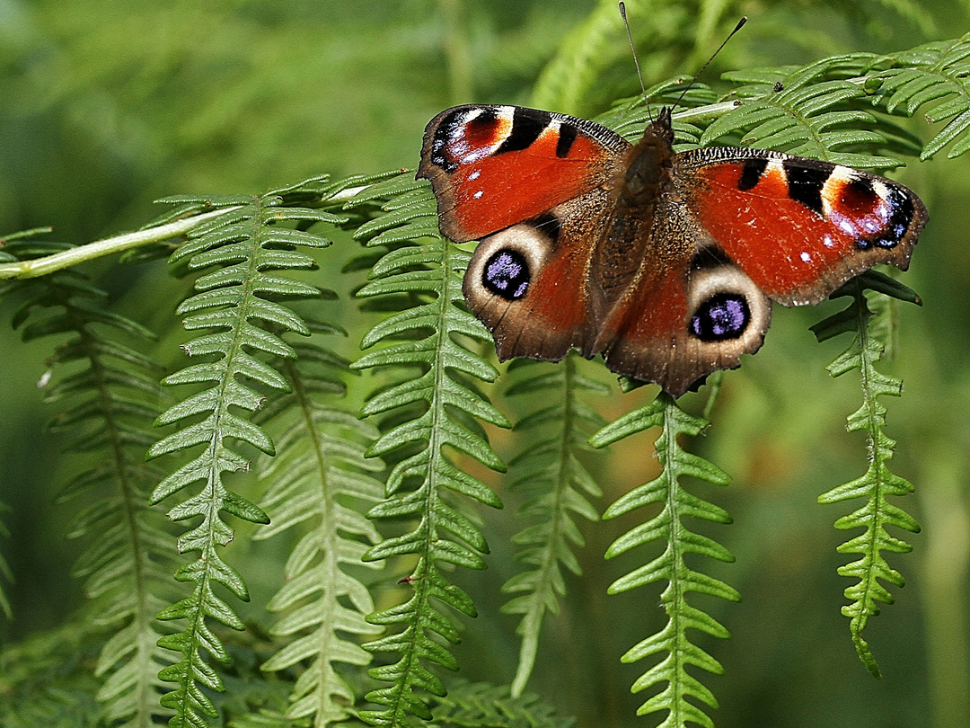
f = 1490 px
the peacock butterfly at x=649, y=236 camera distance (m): 0.178
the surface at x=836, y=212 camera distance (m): 0.168
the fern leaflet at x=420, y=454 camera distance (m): 0.161
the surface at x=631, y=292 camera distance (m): 0.174
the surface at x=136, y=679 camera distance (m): 0.187
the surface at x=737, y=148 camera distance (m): 0.179
